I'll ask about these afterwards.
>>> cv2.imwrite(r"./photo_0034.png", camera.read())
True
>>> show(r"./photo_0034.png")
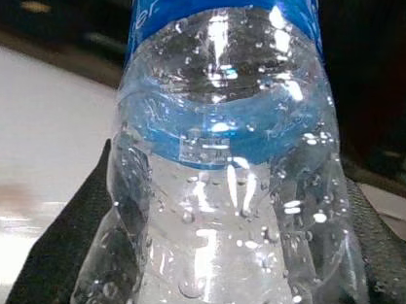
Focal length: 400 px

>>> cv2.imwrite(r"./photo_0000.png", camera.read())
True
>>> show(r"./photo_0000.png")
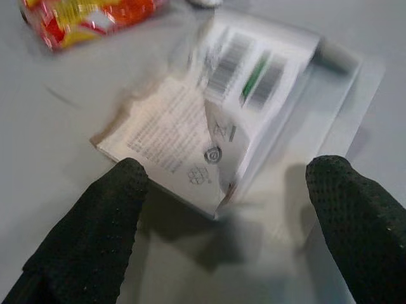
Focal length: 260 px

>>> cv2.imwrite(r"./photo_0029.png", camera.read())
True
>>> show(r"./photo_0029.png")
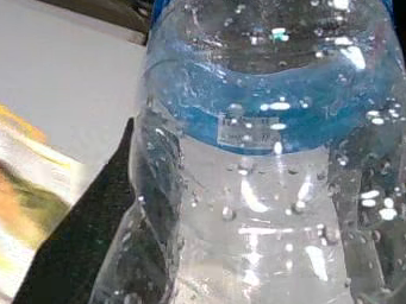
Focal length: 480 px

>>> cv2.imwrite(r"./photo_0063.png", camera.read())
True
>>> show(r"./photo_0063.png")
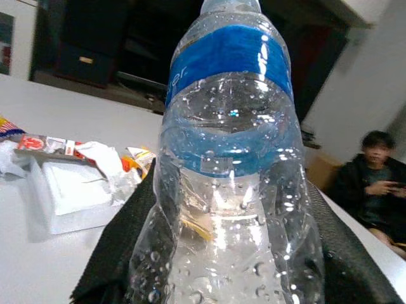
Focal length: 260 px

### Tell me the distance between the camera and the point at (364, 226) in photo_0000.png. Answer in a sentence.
Relative to the camera, the point at (364, 226) in photo_0000.png sits at a depth of 66 millimetres.

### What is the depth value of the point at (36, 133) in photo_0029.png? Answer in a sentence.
The estimated depth of the point at (36, 133) in photo_0029.png from the camera is 384 millimetres.

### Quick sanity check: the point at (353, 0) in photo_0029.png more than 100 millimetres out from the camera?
no

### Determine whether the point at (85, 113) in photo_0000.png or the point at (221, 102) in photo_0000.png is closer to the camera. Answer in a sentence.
Between the point at (85, 113) in photo_0000.png and the point at (221, 102) in photo_0000.png, the one more in the foreground is the point at (221, 102) in photo_0000.png.

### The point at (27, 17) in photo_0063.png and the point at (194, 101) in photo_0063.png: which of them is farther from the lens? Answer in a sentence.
Seen from the camera, of the point at (27, 17) in photo_0063.png and the point at (194, 101) in photo_0063.png the further one is the point at (27, 17) in photo_0063.png.

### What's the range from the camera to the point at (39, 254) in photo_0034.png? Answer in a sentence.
The point at (39, 254) in photo_0034.png is at a depth of 66 millimetres.

